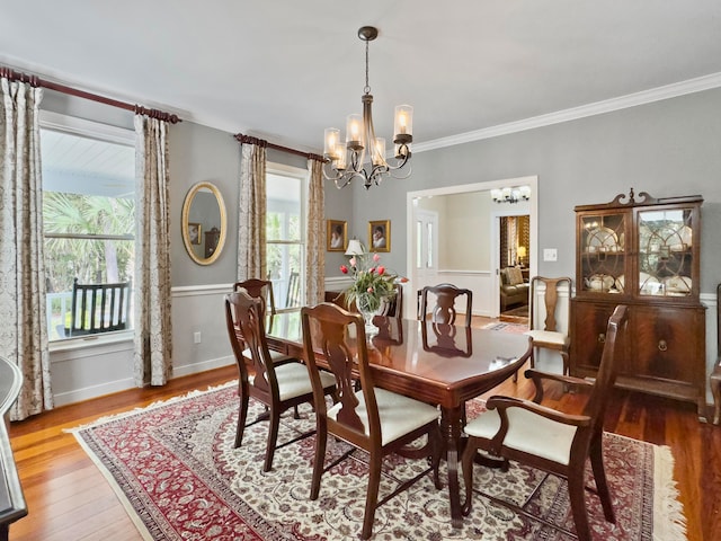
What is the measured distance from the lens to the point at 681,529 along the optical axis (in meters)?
1.66

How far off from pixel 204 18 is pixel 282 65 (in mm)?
670

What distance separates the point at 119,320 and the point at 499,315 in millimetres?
6253

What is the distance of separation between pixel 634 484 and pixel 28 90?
4.74 meters

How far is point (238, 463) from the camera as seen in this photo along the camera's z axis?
7.15ft

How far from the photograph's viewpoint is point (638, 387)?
307cm

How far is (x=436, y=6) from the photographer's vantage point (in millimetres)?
2139

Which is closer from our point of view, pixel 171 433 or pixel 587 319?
pixel 171 433

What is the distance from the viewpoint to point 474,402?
311 centimetres

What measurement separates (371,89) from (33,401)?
366 centimetres

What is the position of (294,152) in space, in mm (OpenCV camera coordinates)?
(-841, -1502, 4742)

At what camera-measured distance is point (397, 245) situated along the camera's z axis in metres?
5.15

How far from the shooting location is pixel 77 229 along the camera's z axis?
321cm

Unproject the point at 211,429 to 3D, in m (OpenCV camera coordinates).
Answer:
(-1.04, 1.11, 2.60)

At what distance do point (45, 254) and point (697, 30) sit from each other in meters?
4.96

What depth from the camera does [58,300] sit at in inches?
123

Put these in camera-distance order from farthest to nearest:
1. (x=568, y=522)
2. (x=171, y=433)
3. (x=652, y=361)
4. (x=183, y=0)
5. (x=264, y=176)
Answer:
(x=264, y=176)
(x=652, y=361)
(x=171, y=433)
(x=183, y=0)
(x=568, y=522)

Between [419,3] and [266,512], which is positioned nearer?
[266,512]

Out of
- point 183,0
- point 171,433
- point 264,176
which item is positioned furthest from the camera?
point 264,176

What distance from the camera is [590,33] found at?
2393 millimetres

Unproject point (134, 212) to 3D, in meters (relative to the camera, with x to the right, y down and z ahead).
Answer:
(-2.10, -0.54, 3.45)

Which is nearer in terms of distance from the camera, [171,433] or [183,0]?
[183,0]

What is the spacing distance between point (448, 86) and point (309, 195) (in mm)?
2352
